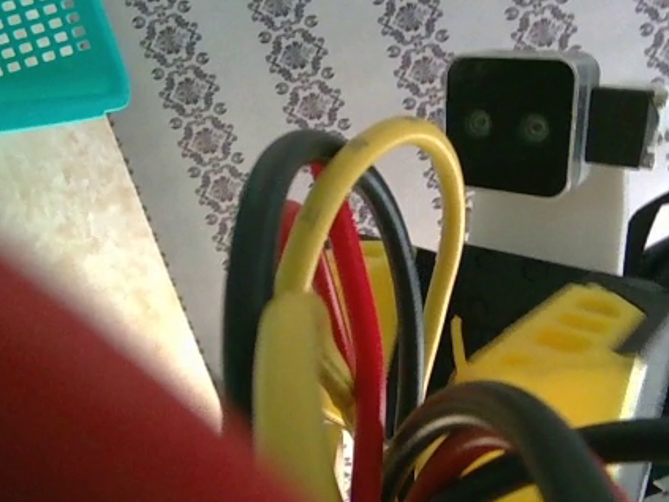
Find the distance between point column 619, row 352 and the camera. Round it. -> 12 cm
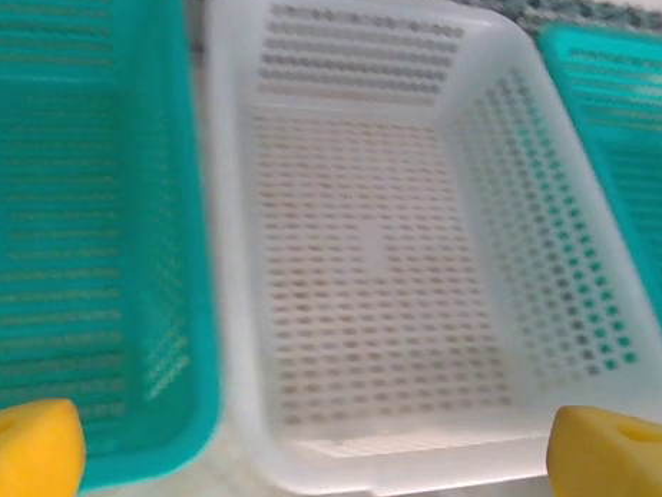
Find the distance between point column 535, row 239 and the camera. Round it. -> 44 cm
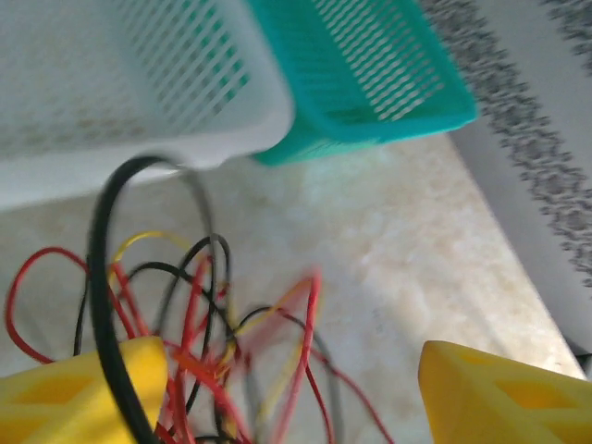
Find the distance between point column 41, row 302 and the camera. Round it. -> 20 cm
